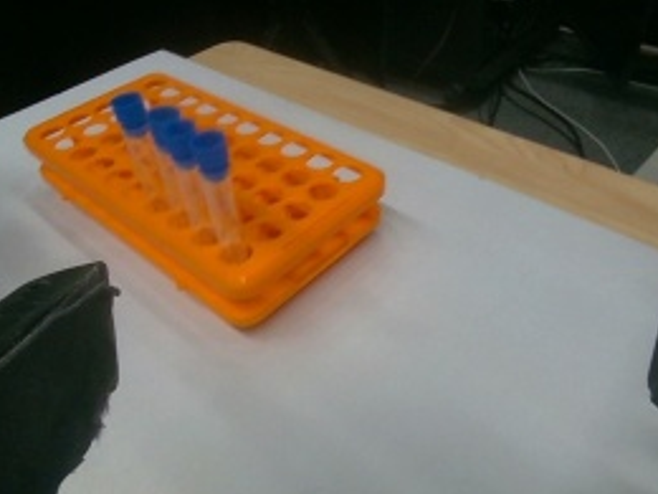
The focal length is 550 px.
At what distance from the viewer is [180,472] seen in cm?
25.0

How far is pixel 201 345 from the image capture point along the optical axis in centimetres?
30.3

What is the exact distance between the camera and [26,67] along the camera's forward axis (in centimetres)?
103.4

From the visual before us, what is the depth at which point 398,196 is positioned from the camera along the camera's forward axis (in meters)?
0.39

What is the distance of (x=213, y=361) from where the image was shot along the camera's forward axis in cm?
29.5

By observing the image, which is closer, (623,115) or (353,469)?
(353,469)

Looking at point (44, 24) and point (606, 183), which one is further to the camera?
point (44, 24)

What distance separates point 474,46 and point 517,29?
25.5 cm

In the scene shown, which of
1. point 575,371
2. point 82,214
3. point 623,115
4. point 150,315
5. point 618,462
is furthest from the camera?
point 623,115

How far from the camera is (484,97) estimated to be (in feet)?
5.78

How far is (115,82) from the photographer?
553 mm

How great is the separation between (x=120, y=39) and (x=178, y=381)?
3.722ft

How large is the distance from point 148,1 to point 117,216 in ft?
3.61

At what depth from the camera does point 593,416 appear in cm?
25.9

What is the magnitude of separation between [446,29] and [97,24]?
90.5 centimetres

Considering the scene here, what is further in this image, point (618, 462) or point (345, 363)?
point (345, 363)

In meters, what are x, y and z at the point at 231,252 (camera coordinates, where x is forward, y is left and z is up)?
(0.280, 0.050, -0.003)

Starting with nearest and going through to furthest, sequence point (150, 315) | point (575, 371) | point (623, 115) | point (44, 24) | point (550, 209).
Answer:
1. point (575, 371)
2. point (150, 315)
3. point (550, 209)
4. point (44, 24)
5. point (623, 115)

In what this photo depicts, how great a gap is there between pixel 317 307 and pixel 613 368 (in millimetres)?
158

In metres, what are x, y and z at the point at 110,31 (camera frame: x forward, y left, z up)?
(1.183, 0.472, 0.464)

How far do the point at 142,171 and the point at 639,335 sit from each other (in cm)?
28.2

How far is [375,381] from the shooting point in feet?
0.92

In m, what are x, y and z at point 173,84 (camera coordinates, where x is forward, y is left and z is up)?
(0.437, 0.124, 0.129)
